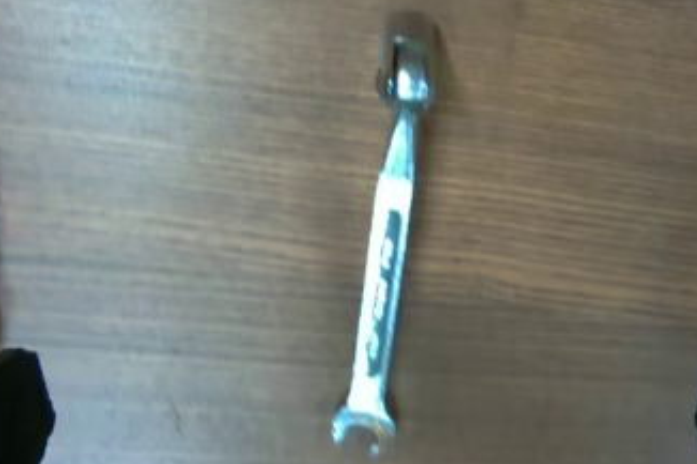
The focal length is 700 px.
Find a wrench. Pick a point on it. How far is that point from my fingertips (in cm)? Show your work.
Where the fingertips would meet: at (373, 384), depth ≈ 9.5 cm
Wrench: at (409, 39), depth ≈ 19.5 cm
Forward = object depth − fingertip depth = 19.5 − 9.5 = 10.0 cm
Right of the fingertips ≈ 0.9 cm
Down from the fingertips ≈ -6.1 cm
Straight-line distance = √(forward² + right² + down²) = √(10.0² + 0.9² + (-6.1)²) = 11.7 cm
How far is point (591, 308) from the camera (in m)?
0.225
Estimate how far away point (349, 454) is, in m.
0.226
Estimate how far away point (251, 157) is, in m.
0.218
